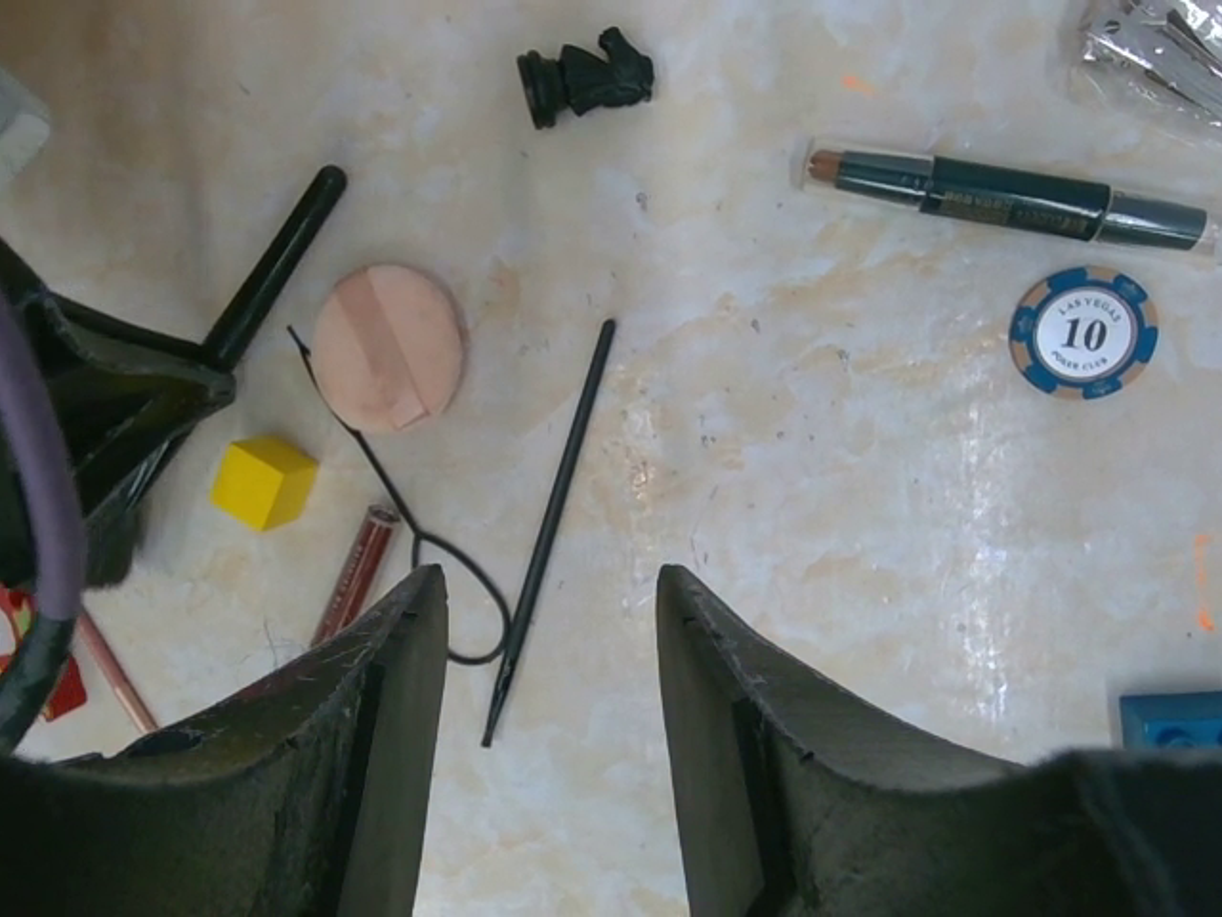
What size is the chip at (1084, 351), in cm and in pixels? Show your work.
Physical span ≈ 3.9 cm
Edges: (1084, 268), (1084, 398)
Span in the image = 398 − 268 = 130 px
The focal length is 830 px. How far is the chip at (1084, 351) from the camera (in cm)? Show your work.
Depth = focal length × physical span ÷ span in the image = 830 × 3.9 ÷ 130 = 24.9 cm
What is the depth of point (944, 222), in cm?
25.6
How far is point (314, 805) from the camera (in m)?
0.068
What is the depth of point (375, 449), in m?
0.312
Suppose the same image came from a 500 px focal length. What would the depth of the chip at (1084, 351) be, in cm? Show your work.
Depth = focal length × physical span ÷ span in the image = 500 × 3.9 ÷ 130 = 15.0 cm
